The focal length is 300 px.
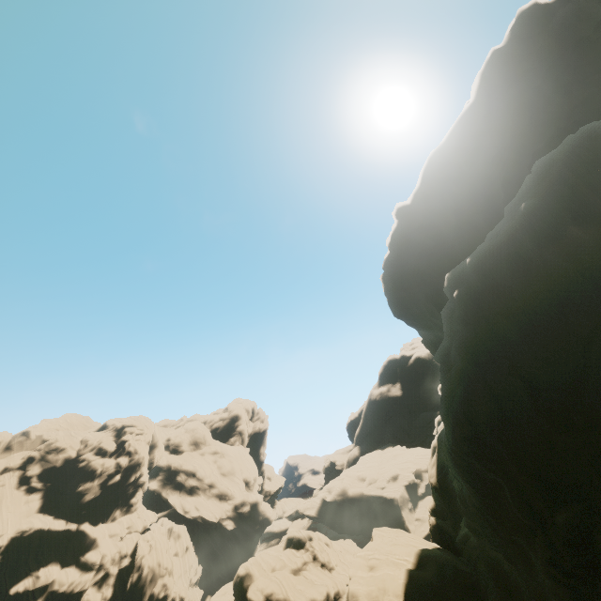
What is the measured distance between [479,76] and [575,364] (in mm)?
32500

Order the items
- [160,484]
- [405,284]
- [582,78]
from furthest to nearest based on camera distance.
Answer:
[160,484], [405,284], [582,78]

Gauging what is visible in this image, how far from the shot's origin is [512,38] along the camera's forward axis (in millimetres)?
28672

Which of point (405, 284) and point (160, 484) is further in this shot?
point (160, 484)

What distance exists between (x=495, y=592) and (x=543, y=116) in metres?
34.1

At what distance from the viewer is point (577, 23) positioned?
2450 centimetres

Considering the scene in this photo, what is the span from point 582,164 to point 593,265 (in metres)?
3.79

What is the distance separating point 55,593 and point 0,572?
8.10 m

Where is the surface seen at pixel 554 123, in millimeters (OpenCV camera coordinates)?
(20829, -14515, 24641)

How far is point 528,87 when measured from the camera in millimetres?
25484

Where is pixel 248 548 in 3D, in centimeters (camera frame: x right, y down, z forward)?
(-1153, 5497, 6650)

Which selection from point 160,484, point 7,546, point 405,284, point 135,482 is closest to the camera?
point 405,284

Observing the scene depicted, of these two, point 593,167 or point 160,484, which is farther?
point 160,484

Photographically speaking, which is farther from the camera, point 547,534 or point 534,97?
point 534,97

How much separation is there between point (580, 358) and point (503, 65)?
1236 inches

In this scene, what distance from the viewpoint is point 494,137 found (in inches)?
1071

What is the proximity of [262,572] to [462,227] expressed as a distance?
1806 inches

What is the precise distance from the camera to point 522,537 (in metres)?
12.0

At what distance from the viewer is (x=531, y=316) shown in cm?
1110

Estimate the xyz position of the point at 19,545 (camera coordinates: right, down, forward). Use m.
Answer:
(-40.98, 35.64, 43.78)

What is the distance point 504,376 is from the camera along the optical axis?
12000 mm

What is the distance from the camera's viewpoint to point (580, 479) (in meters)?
10.3

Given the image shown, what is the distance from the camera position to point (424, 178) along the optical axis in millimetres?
34719
